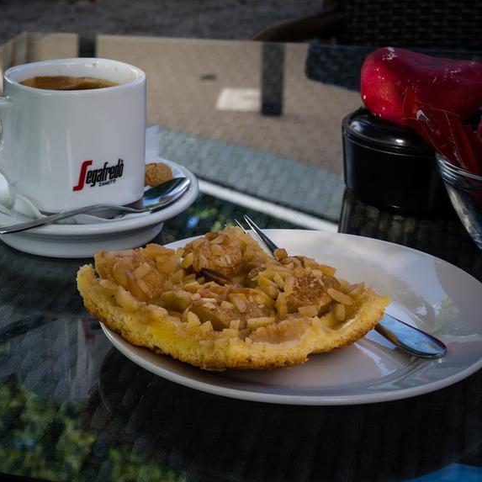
Is it the case that the black container is closer to the camera than the fork on plate? Answer: Nope.
Depth estimate for the white coffee cup, please. (Unit: millimetres) Digits only. Answer: 783
Next: depth of the cup rim at pixel (x=73, y=60) minus depth of the surface at (x=419, y=320). (Unit: millimetres) Digits only. Answer: 160
distance from camera to the surface at (x=463, y=343)? (Unit: millimetres) Digits only. Answer: 665
Checking: how far is the white saucer at pixel (x=69, y=232) from my camera right now? (Unit: millimetres) Digits only. Answer: 768
